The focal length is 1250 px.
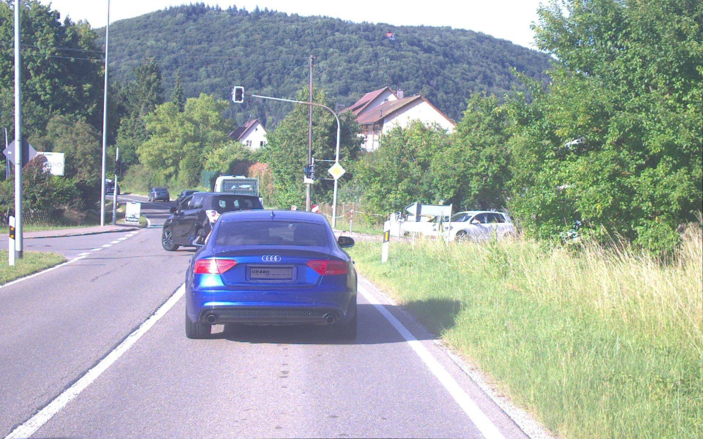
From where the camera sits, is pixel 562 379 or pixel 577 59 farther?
pixel 577 59

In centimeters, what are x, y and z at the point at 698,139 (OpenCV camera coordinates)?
(594, -127, 2137)

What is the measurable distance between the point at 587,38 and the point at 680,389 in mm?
15508

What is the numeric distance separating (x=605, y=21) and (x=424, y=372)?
44.1ft

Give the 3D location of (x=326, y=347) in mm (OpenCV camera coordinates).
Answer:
(-227, 1346, 12827)

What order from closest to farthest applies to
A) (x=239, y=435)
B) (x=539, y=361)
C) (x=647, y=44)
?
(x=239, y=435)
(x=539, y=361)
(x=647, y=44)

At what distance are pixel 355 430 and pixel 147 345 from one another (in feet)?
16.1

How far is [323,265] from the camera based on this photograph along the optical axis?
12382mm

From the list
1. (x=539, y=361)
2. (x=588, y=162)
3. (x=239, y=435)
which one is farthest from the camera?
(x=588, y=162)

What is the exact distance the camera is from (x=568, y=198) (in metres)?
22.8

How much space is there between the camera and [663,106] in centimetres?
2213

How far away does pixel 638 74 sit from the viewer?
23.7 metres

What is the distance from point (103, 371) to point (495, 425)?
3899 mm

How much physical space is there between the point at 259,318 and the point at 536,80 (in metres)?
12.7

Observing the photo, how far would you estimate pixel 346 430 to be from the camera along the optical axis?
27.3 ft

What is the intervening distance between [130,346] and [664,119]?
12635 mm

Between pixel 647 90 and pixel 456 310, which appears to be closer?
pixel 456 310

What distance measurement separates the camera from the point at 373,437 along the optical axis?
7.97 metres

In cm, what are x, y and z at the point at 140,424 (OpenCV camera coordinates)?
(-139, 139, 837)

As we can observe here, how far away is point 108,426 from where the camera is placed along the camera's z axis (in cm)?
826

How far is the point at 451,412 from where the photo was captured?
9.00 metres

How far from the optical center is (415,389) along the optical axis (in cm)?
1010
